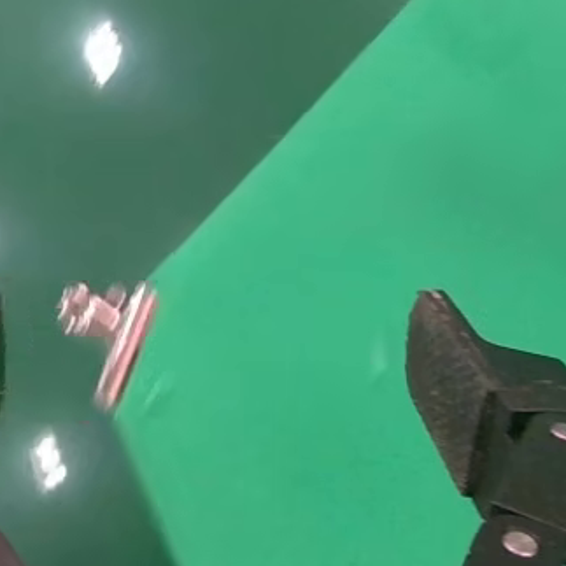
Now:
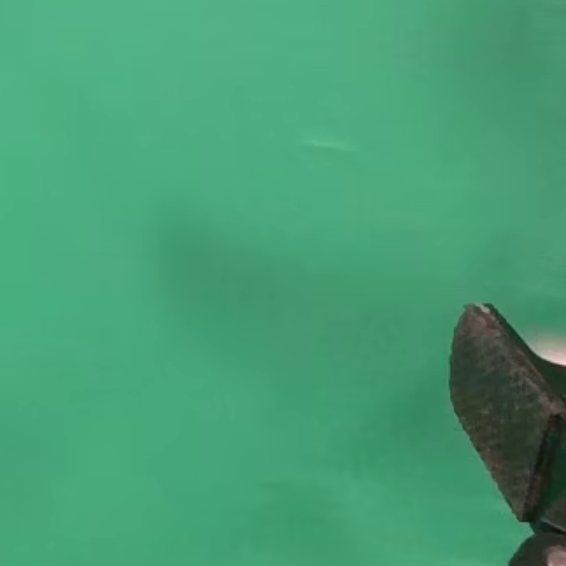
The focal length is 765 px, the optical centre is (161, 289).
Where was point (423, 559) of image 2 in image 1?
out of view
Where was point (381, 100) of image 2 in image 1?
out of view
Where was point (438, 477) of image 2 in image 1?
out of view
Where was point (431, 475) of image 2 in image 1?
out of view
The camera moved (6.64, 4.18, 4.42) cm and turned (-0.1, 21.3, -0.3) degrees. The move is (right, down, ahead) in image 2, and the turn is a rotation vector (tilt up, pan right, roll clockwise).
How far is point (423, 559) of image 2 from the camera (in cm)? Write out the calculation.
In image 1: out of view, so can't triangulate
Depth by eye ≈ 22.2 cm
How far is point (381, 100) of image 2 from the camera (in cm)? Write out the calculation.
In image 1: out of view, so can't triangulate
Depth by eye ≈ 22.6 cm
